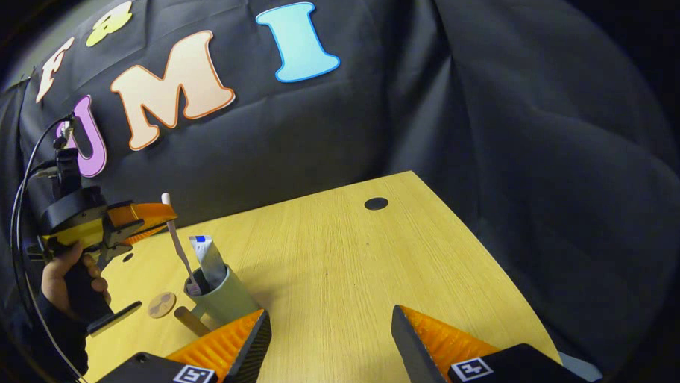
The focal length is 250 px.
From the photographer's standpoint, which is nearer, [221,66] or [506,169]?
[221,66]

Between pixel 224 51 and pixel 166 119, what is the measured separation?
0.872ft

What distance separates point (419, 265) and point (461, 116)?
560mm

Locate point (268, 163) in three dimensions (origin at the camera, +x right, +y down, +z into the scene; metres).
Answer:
(-0.194, -0.089, 0.634)

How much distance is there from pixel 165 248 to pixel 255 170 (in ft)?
1.285

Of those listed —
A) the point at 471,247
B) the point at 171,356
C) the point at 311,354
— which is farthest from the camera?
the point at 471,247

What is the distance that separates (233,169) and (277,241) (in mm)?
293

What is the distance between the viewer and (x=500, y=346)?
0.166m

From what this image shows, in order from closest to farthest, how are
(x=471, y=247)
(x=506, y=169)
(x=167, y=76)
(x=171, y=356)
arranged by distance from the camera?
(x=171, y=356)
(x=471, y=247)
(x=167, y=76)
(x=506, y=169)

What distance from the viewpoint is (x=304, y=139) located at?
62.0cm

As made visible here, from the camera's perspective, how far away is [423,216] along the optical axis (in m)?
0.452

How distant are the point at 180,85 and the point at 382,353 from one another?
2.566 ft

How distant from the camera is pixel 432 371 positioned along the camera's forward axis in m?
0.065

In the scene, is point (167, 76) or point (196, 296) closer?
point (196, 296)

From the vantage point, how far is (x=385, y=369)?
0.188 m

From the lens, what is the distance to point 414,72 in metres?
0.588

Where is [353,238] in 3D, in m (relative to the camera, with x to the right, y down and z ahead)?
(0.026, 0.099, 0.438)

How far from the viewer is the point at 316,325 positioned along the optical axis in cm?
26.8

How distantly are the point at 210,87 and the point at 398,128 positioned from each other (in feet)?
1.761

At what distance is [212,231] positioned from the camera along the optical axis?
0.604 meters

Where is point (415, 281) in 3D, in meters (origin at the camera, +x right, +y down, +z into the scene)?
(0.109, 0.141, 0.305)

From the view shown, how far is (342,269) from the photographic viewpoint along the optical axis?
36.4cm
